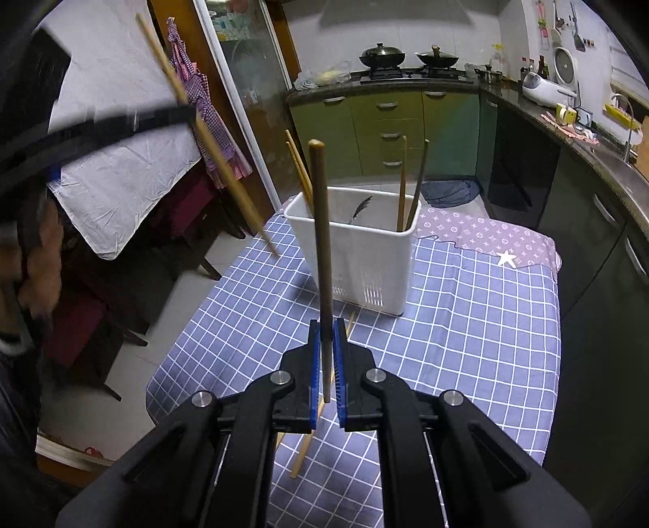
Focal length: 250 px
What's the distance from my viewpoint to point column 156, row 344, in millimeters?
Maybe 1308 mm.
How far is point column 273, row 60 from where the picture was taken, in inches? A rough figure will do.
I'd say 48 in.
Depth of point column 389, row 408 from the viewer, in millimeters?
Roughly 61 mm.
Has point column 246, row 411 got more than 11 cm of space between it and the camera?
no
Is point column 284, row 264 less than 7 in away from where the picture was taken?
no
